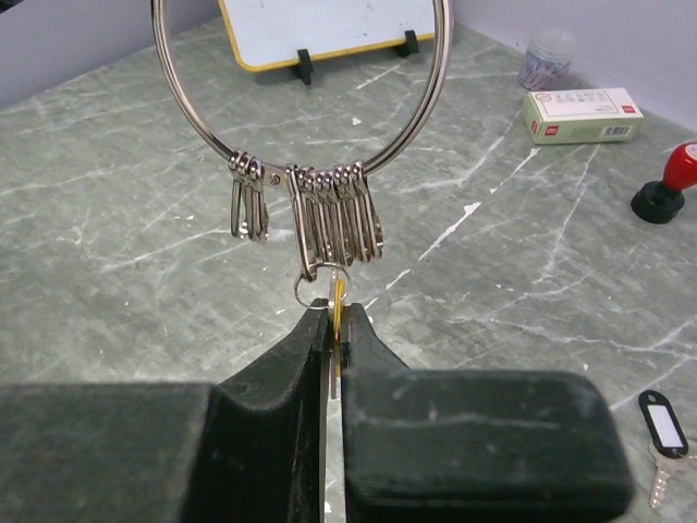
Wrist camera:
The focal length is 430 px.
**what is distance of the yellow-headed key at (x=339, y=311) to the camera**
5.2 in.

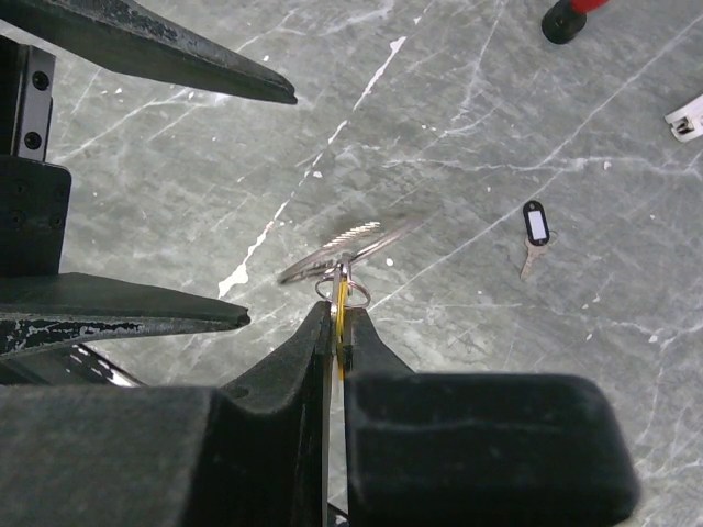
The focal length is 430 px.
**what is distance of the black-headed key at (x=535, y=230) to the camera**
17.7 in.

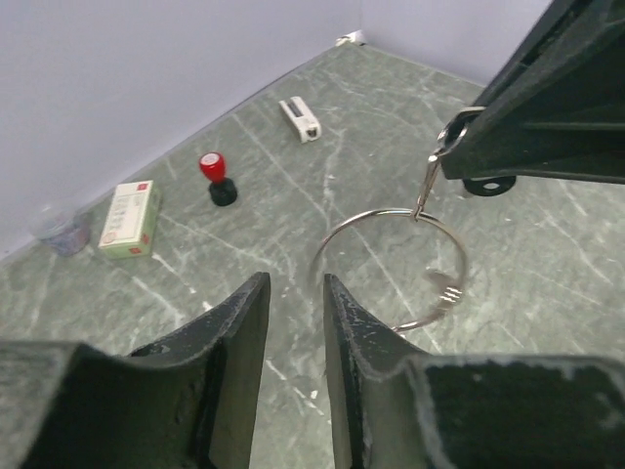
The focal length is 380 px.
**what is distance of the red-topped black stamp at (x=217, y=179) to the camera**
20.8 in.

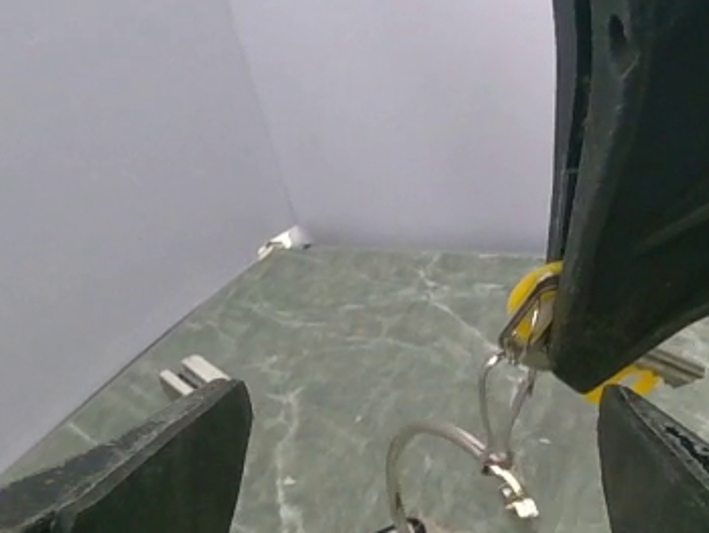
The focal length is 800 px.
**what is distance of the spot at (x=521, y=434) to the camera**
22.0 in.

